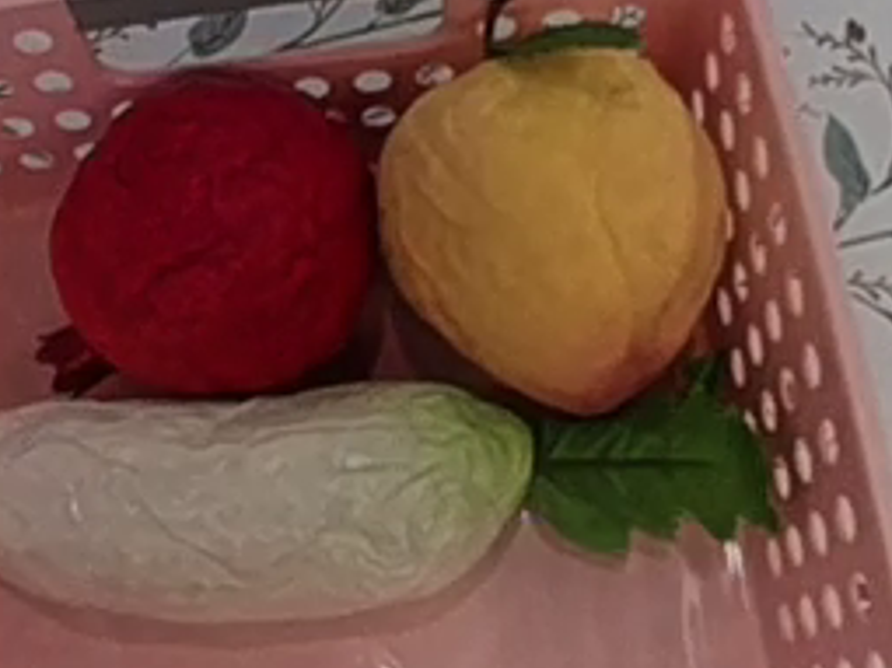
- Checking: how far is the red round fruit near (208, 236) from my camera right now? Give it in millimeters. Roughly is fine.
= 232
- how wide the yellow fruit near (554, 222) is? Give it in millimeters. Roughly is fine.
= 69
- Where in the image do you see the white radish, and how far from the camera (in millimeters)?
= (222, 498), 218 mm
